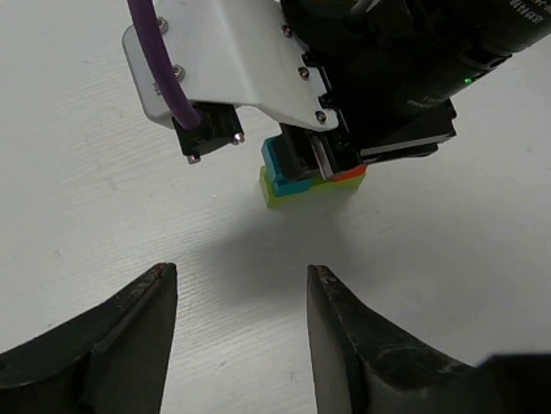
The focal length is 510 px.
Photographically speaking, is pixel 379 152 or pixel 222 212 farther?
pixel 222 212

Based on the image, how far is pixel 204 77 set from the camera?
182 millimetres

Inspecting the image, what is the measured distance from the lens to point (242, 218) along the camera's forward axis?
388 mm

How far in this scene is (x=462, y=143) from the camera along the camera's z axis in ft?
1.396

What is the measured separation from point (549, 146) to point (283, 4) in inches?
12.24

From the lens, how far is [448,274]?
0.386m

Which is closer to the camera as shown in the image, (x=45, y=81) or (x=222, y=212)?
(x=222, y=212)

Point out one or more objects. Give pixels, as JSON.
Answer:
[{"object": "wood block tower", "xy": [286, 184]}, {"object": "red-orange block", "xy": [344, 176]}]

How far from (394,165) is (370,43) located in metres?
0.215

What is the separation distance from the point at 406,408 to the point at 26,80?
17.35 inches

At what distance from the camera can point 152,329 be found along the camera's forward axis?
4.71 inches

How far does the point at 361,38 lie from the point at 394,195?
0.210m

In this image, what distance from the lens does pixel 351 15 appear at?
21.7cm

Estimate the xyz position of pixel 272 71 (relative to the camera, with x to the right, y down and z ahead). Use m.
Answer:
(-0.001, -0.051, 0.196)

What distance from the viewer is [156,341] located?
4.92 inches

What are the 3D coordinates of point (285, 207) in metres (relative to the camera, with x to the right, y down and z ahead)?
(0.007, 0.000, 0.394)

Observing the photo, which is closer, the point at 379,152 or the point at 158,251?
the point at 379,152

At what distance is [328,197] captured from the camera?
1.310 ft
